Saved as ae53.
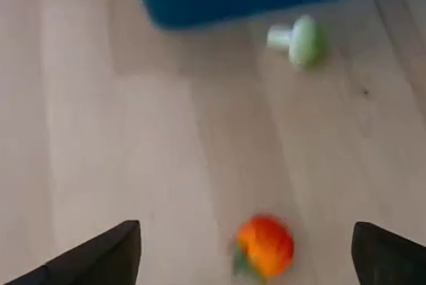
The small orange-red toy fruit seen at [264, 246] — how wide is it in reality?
~2.9 cm
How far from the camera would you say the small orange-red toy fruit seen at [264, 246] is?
~17.8 cm
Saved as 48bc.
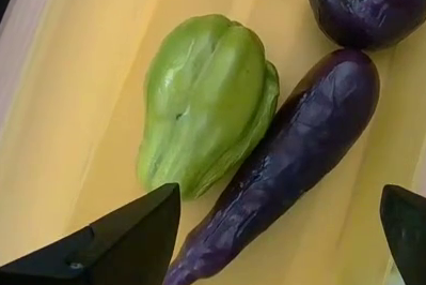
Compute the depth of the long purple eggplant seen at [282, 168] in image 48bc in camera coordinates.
~18.1 cm
